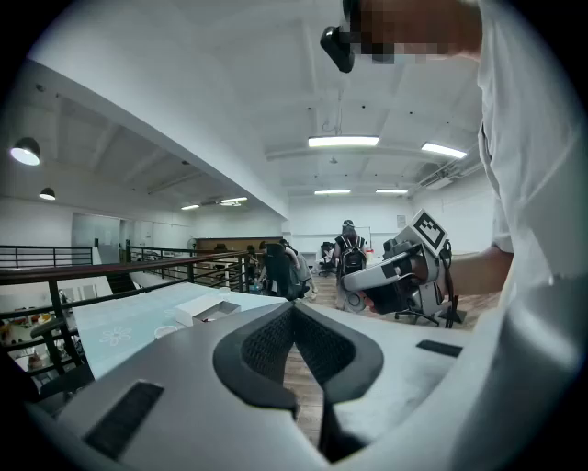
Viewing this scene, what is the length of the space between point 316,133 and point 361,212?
395.3 cm

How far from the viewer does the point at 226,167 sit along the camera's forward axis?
191.3cm

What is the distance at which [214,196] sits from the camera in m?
5.71

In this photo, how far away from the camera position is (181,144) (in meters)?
1.08

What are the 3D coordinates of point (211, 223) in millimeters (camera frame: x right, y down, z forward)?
(-3933, -521, 6143)

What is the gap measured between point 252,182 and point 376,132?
3.11 m

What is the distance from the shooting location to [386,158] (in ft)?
11.10

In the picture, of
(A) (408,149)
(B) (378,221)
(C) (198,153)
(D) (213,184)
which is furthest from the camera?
(B) (378,221)

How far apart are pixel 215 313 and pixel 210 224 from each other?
21.619 ft

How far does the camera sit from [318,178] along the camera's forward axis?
481.3 centimetres

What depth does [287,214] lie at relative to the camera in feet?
18.51

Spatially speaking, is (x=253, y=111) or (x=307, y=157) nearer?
(x=253, y=111)

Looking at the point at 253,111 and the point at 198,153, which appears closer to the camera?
the point at 198,153

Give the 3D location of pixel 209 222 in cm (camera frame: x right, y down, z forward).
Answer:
(-404.5, -56.8, 615.1)

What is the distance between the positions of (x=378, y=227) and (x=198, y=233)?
8.47 meters

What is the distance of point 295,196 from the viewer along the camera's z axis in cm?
598.4

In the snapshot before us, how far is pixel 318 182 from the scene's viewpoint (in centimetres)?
512.7

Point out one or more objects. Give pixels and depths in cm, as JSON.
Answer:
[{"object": "open grey box", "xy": [220, 311], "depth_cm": 69.2}]
